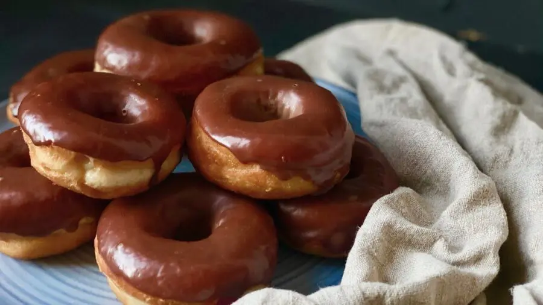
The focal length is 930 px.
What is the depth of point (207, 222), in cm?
46.0
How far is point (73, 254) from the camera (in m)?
0.466
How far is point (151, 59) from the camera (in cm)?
48.8
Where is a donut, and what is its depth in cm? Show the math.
Pixel: (179, 49)
Endpoints: (97, 48), (261, 52)
Span in pixels = sqrt((261 - 97)**2 + (52 - 48)**2) = 164 px
Real span ~ 8.9 cm
Distance from the camera = focal length * real span / span in pixels = 930 * 8.9 / 164 = 50.5 cm
